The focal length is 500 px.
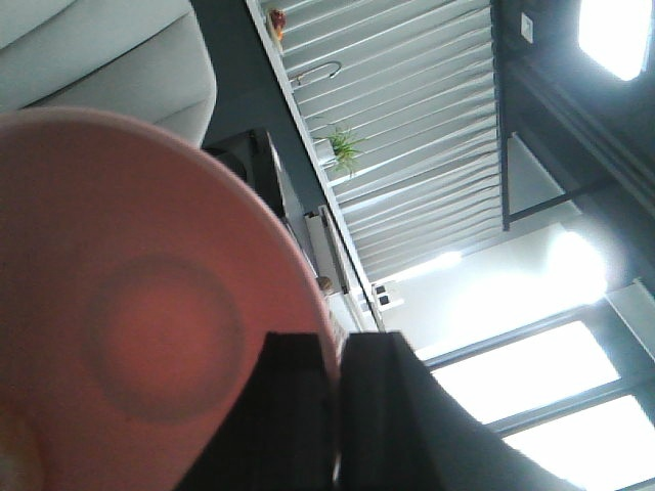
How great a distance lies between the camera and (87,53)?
3.016 feet

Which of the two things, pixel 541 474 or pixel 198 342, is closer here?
pixel 541 474

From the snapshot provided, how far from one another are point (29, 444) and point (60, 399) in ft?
0.052

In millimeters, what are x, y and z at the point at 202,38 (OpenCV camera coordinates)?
(-248, -395, 1026)

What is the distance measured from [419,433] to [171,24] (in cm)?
104.0

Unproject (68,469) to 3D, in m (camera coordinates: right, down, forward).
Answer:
(-0.084, 0.077, 0.166)

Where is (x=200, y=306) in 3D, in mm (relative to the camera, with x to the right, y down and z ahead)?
(-43, 25, 175)

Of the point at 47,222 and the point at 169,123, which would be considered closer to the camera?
the point at 47,222

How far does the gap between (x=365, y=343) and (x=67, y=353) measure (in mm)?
116

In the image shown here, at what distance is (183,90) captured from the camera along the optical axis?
102.4cm

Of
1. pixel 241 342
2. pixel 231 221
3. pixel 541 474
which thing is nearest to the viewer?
pixel 541 474

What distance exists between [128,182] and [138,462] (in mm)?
93

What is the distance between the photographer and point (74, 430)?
0.171 metres

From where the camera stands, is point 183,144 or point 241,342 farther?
point 241,342

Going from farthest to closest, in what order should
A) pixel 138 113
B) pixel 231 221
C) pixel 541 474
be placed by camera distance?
pixel 138 113 → pixel 231 221 → pixel 541 474

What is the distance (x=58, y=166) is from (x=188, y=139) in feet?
3.048

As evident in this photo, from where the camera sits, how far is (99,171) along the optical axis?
147 millimetres

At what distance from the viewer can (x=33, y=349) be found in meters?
0.170

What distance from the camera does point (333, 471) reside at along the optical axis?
87 mm

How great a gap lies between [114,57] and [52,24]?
124mm

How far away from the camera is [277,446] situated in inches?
3.29

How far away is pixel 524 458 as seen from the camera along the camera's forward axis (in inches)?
3.14

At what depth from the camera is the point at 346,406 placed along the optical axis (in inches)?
3.93
